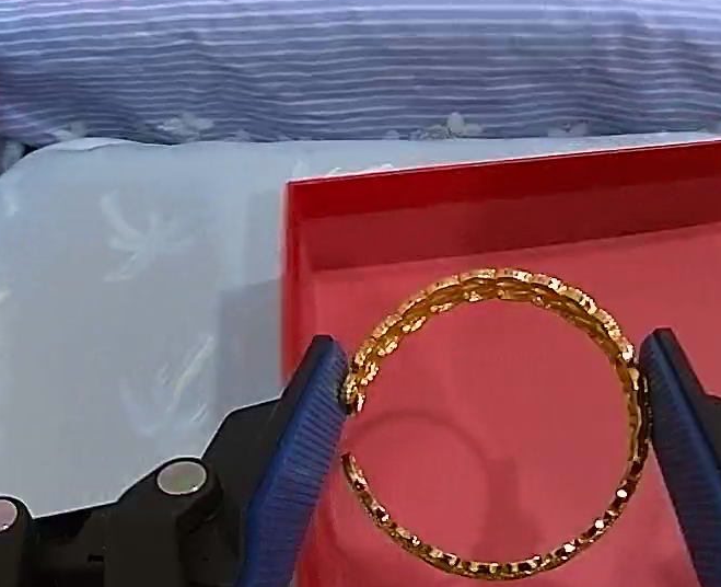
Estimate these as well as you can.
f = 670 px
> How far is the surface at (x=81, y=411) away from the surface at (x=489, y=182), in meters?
0.167
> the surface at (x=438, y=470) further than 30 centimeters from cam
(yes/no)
no
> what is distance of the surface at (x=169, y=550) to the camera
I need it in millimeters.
69
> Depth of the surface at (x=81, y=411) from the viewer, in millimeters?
230
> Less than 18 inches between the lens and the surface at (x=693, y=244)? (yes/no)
yes
